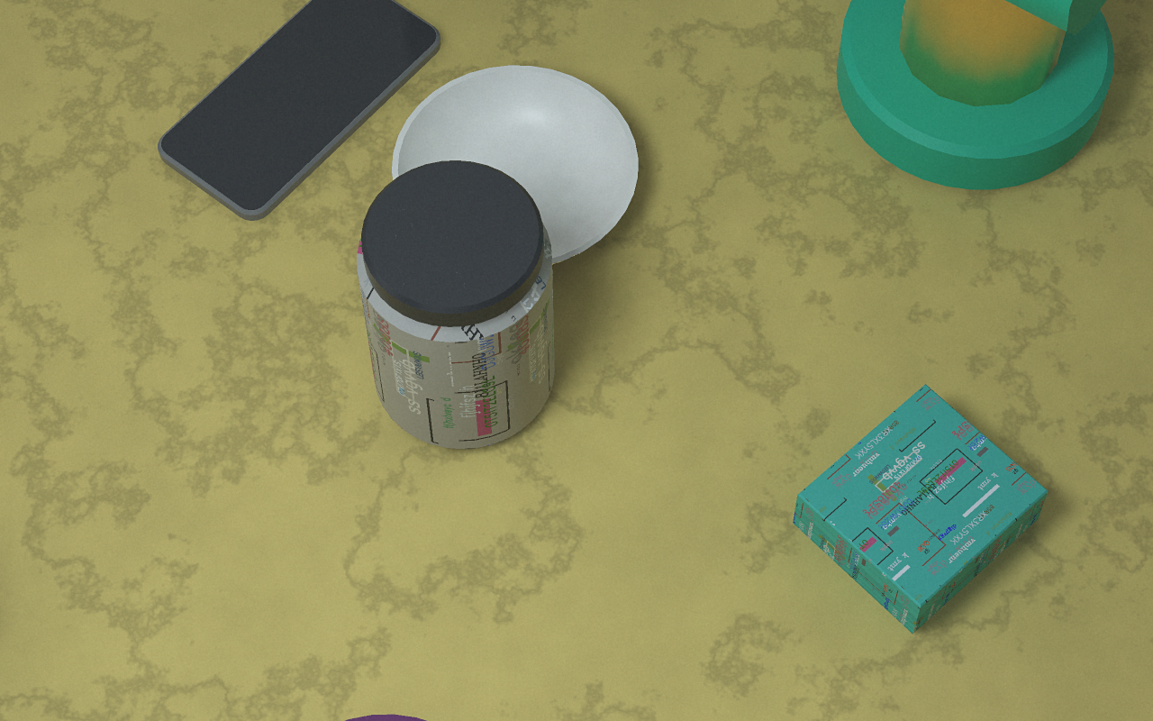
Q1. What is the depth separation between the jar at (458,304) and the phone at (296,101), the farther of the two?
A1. ~196mm

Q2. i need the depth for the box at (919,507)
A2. ~1076mm

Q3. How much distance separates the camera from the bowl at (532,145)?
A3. ~1208mm

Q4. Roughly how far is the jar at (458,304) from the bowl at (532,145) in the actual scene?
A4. ~207mm

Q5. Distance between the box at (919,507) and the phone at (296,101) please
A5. ~382mm

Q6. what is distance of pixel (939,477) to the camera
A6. ~1084mm

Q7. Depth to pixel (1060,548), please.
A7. ~1100mm

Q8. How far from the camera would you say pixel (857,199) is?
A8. ~1196mm

